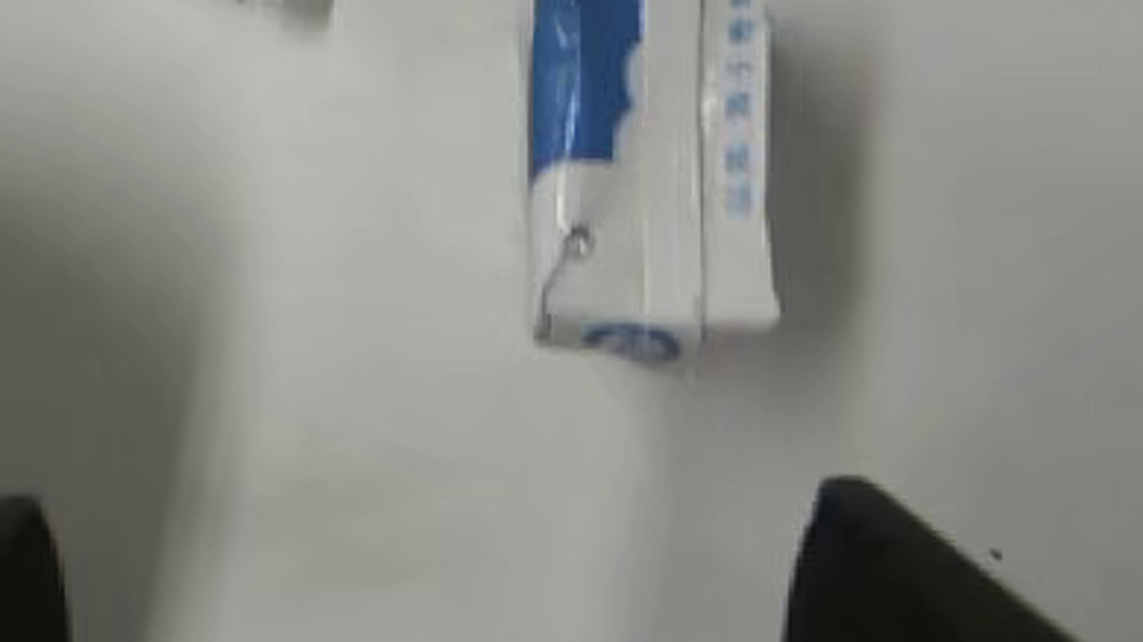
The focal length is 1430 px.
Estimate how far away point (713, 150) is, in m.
0.175
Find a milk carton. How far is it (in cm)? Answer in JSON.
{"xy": [652, 109], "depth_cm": 17.5}
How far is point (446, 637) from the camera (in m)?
0.277
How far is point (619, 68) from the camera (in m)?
0.175
